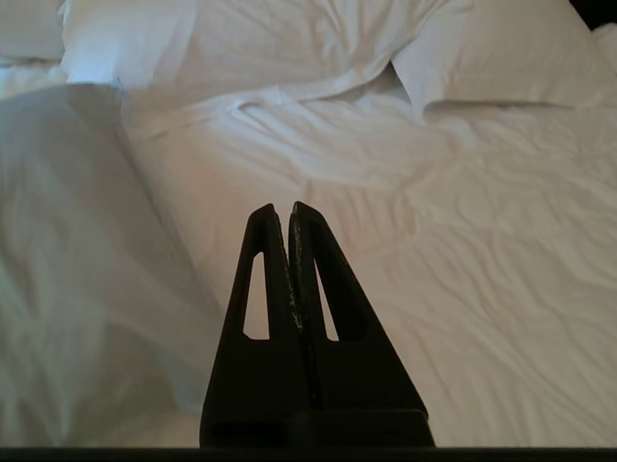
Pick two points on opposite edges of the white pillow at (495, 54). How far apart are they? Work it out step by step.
Actual size ≈ 40.8 cm
Edges: (393, 60), (598, 49)
Size in pixels = √((598 − 393)² + (60 − 49)²) = 205 px
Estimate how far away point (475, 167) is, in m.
0.663
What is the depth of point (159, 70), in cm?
71.2
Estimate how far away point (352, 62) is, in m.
0.788
